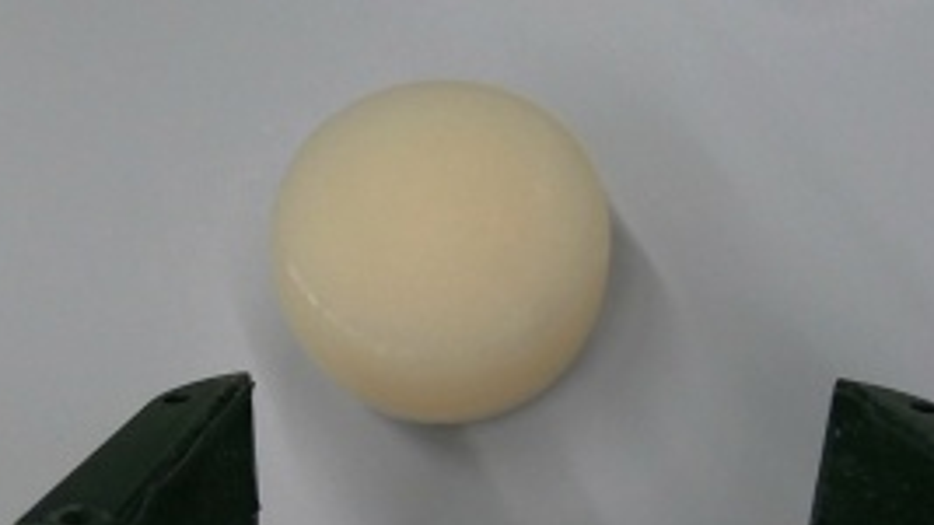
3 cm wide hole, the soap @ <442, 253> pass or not nope
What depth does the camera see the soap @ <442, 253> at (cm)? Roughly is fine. Roughly 13 cm from the viewpoint.
